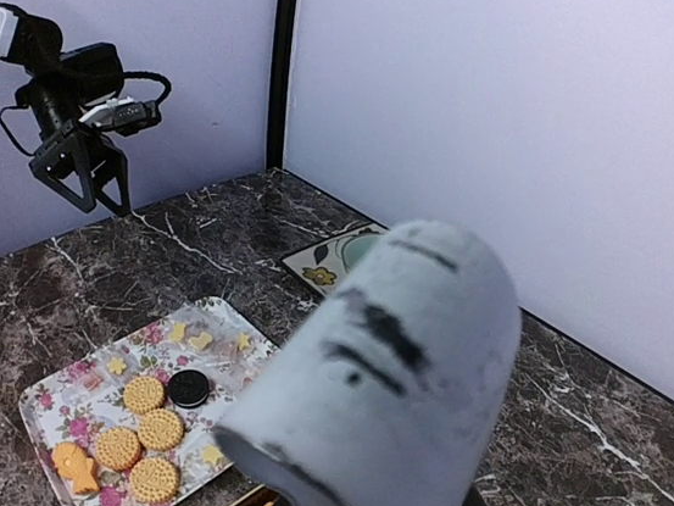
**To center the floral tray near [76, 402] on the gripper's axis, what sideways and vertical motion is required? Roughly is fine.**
The gripper should go 13 in left and 8 in down.

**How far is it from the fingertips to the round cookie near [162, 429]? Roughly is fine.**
14 in away.

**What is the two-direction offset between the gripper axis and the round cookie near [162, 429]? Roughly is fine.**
Move 8 in left and 9 in down.

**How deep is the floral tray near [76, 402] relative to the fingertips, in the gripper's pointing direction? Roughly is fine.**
Approximately 7 in.

